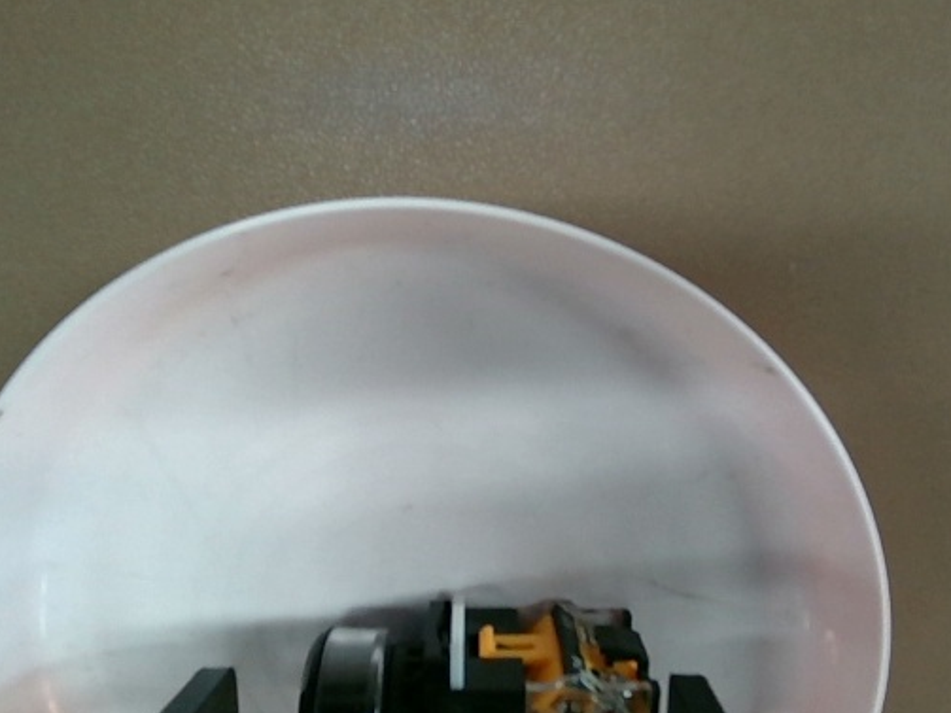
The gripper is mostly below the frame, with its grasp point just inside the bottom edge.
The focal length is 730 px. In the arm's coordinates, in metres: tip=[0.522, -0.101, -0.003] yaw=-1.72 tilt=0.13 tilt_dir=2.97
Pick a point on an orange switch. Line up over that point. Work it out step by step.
Orange switch: at (473, 710)
Going straight down, the gripper lands at: (459, 691)
Gap right in the image ≈ 0.005 m
Gap up in the image ≈ 0.016 m, after correcting for the viewing angle (in raw pixels, the point is below the landing spot)
Image right, in the arm's axes = (cos(yaw), sin(yaw)) = (cos(-1.72), sin(-1.72)) = (-0.149, -0.989)
Image up, in the arm's axes = (-sin(yaw), cos(yaw)) = (0.989, -0.149)
Move = gap right × image right + gap up × image up = 0.005 × (-0.149, -0.989) + 0.016 × (0.989, -0.149) = (0.015, -0.007) m
Target = tip + move = (0.522, -0.101) + (0.015, -0.007) = (0.537, -0.108) m
Length of the move = √(0.015² + (-0.007)²) = 0.017 m
Lined up to begin with (within 0.02 m)? 0.017 < 0.02, so yes
